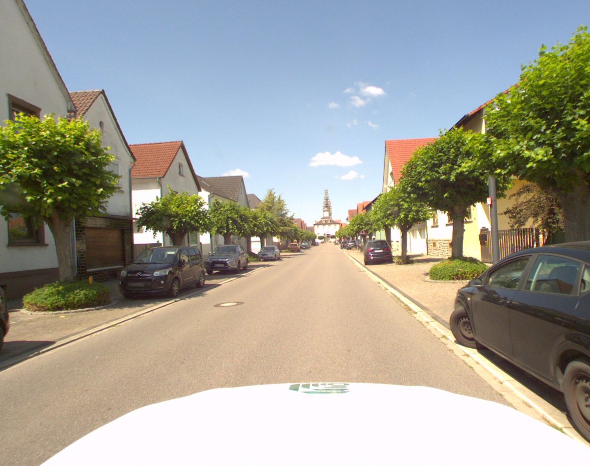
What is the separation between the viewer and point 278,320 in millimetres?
7274

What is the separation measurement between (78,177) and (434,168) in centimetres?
1017

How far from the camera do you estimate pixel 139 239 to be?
956 inches

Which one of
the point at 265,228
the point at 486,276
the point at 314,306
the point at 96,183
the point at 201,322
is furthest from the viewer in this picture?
the point at 265,228

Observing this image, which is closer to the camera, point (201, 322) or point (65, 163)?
point (201, 322)

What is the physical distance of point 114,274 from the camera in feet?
61.6

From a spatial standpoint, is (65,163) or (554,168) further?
(65,163)

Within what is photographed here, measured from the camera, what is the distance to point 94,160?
10170mm

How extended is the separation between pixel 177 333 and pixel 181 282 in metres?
6.21

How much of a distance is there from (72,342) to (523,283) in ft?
23.6

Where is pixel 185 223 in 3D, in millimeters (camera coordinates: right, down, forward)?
(-4857, -408, 16928)

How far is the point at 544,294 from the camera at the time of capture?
322cm

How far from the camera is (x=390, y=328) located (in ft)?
21.3

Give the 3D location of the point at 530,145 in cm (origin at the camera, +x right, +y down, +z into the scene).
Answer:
(344, -126, 528)

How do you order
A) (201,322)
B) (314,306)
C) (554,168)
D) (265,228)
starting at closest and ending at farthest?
1. (554,168)
2. (201,322)
3. (314,306)
4. (265,228)

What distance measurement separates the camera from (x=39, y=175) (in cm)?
936

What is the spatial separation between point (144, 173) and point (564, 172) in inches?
923

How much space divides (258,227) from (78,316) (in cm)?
2425

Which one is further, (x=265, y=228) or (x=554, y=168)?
(x=265, y=228)

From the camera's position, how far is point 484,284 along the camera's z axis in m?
4.60

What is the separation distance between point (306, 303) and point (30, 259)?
10453mm

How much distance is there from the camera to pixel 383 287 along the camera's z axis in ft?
40.2

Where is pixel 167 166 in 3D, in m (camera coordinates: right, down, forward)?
(-8.31, -4.28, 24.90)
